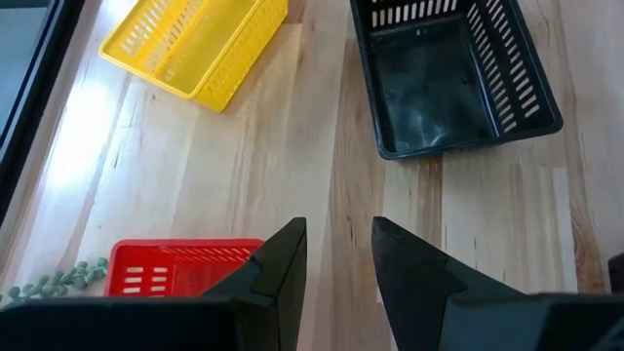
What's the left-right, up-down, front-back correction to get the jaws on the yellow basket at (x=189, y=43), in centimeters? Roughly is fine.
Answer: left by 14, then up by 8, then forward by 26
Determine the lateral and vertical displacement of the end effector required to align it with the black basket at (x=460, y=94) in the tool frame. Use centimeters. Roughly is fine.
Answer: right by 11, then up by 3
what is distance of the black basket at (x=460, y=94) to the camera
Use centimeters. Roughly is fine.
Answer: 26
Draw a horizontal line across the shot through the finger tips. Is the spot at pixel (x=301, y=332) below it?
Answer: yes
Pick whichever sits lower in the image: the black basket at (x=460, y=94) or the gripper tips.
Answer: the gripper tips
